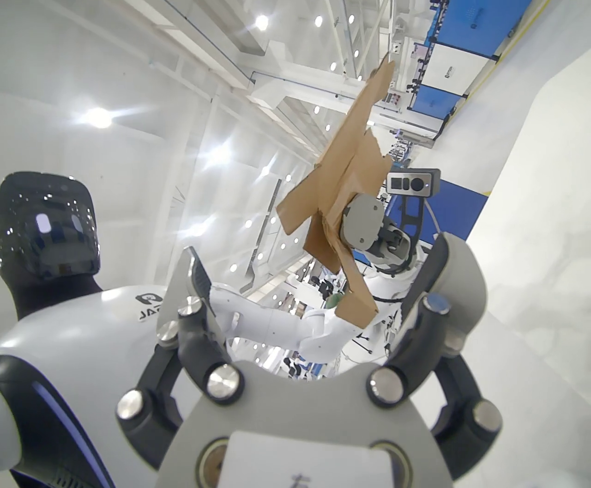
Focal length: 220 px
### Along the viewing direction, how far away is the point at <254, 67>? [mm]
Maybe 4804 mm.

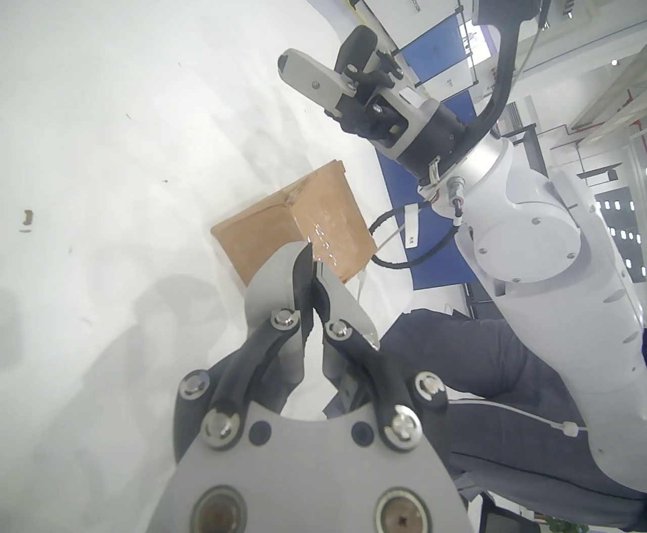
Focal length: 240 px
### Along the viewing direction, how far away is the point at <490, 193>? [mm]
Maybe 187 mm.

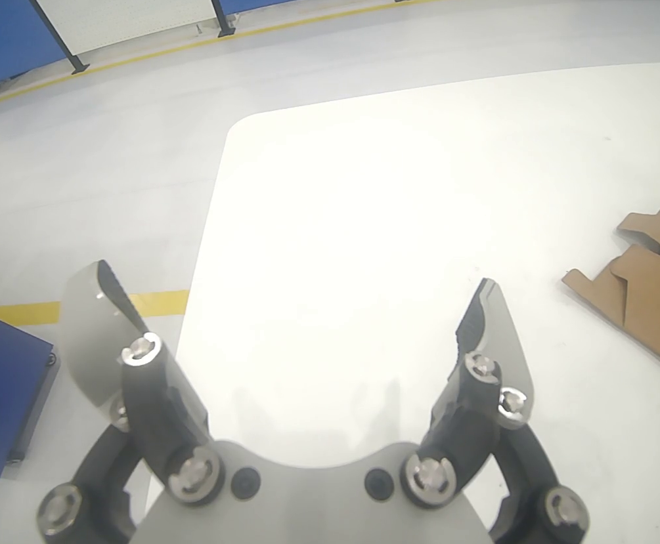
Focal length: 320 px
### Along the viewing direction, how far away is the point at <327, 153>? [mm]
Maybe 447 mm.

